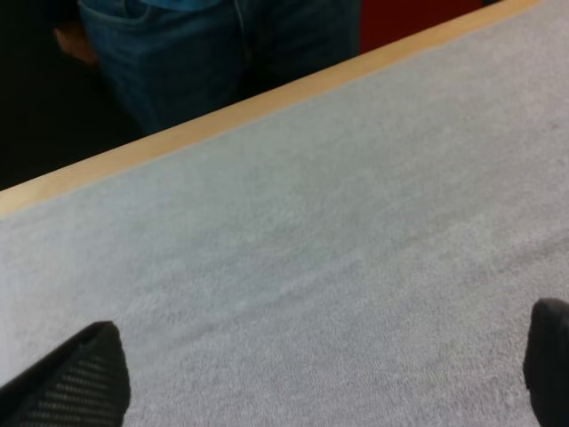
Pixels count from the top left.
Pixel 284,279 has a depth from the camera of 405 mm.
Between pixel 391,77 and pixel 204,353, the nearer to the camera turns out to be pixel 204,353.
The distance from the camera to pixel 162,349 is 384 mm.
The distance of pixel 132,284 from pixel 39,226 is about 102 mm.
